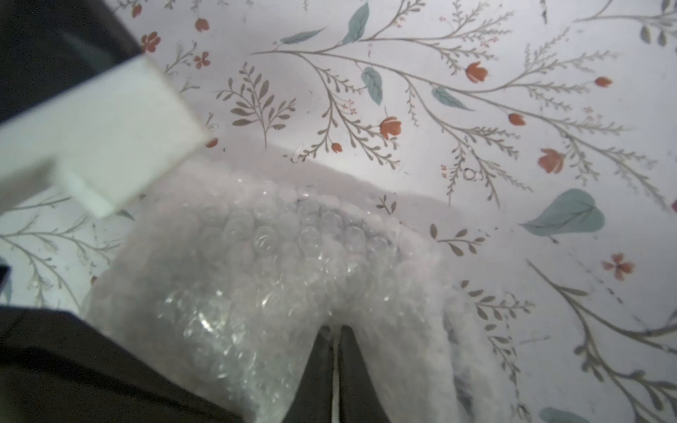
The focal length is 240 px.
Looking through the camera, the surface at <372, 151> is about 12.7 centimetres away.
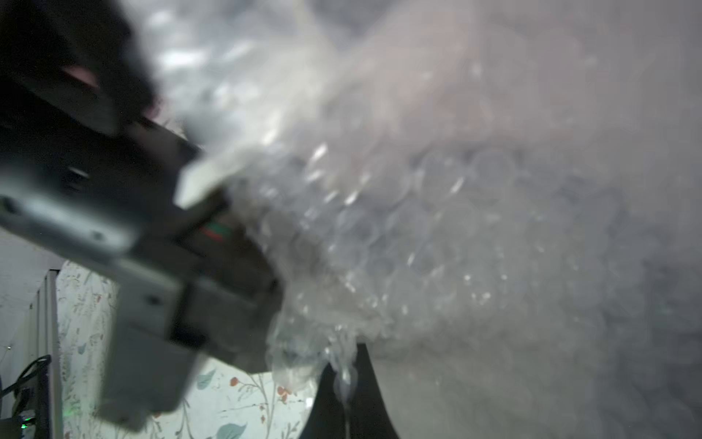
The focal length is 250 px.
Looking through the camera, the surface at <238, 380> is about 18.0 centimetres away.
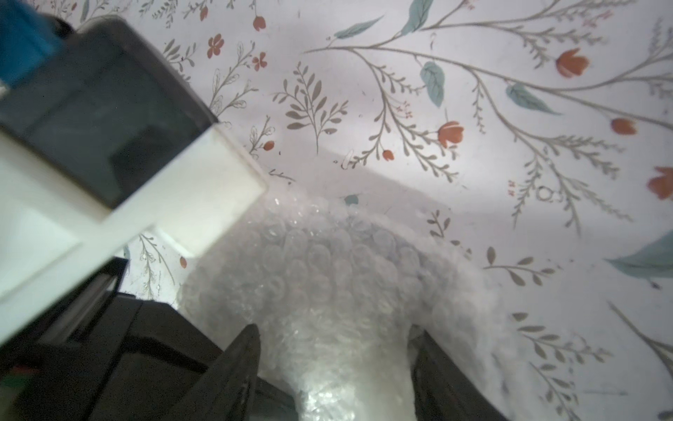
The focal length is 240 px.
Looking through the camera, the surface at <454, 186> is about 11.3 centimetres away.
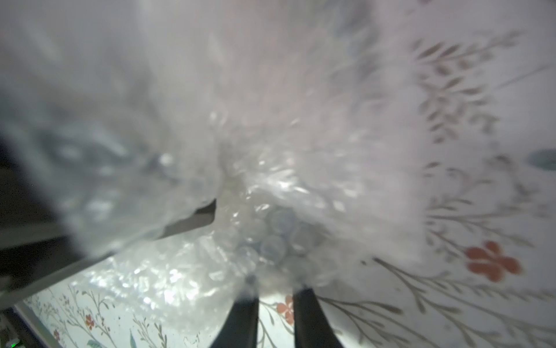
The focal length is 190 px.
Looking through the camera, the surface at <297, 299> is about 7.6 centimetres away.
